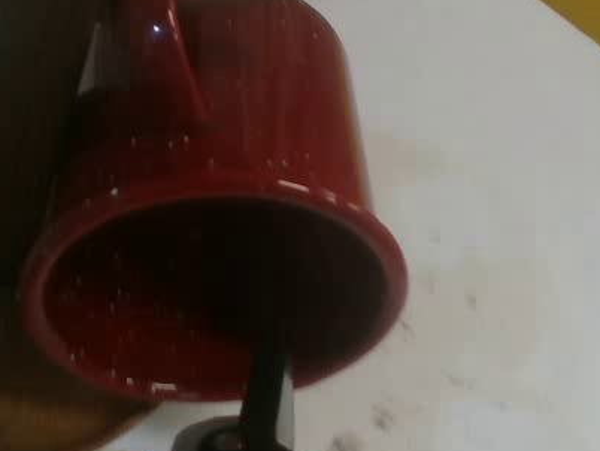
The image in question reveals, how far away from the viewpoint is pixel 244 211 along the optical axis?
11.90 inches

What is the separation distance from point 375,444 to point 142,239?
0.116 meters

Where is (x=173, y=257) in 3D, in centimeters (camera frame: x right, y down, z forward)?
(-4.1, 1.0, 29.3)

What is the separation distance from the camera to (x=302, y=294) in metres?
0.279

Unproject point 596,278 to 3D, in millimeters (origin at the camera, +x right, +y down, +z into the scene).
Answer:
(137, 24, 415)

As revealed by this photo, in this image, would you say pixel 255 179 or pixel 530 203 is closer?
pixel 255 179

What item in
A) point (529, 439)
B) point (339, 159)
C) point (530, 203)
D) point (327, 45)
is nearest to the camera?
point (339, 159)

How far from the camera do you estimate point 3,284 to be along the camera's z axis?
11.55 inches

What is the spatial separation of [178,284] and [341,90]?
83 mm

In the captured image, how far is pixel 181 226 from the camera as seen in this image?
30.0 centimetres

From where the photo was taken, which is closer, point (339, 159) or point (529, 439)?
point (339, 159)

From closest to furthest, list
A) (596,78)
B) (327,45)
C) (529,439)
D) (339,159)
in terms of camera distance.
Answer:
(339,159)
(327,45)
(529,439)
(596,78)

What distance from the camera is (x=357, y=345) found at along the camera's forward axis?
25.5 centimetres

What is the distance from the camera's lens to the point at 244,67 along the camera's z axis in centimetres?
23.3

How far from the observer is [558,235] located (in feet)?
1.385

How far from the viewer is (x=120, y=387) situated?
0.257 meters

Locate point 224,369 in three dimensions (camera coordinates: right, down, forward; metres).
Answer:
(-0.022, 0.043, 0.271)

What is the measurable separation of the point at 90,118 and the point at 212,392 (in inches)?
3.49

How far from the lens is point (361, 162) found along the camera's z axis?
24.4 centimetres

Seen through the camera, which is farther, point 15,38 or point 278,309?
point 278,309

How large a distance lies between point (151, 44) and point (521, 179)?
27.2cm

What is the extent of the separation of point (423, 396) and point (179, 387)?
0.119m

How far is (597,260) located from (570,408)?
0.273ft
